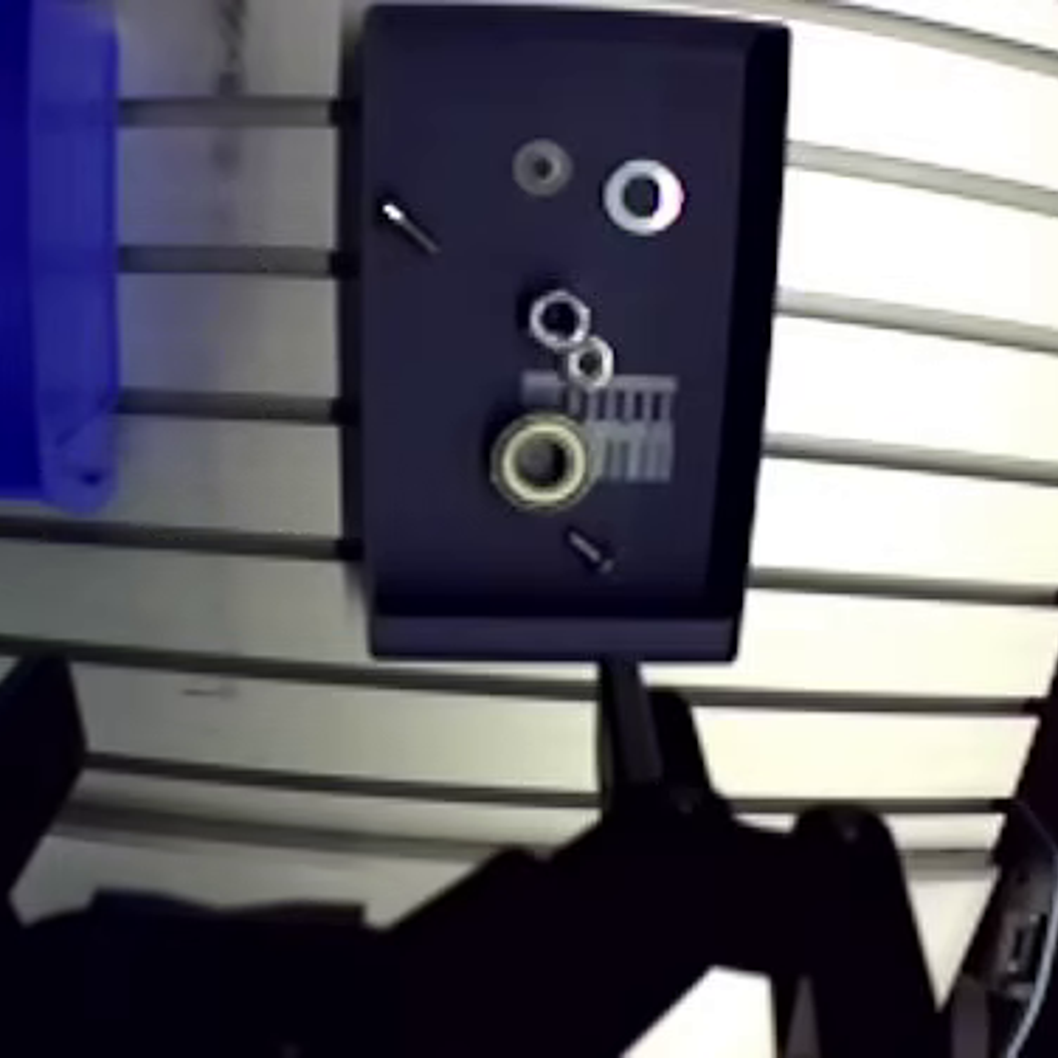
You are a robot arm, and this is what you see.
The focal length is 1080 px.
[INFO] the metal bearing at (544, 457) width across: 3.2 centimeters
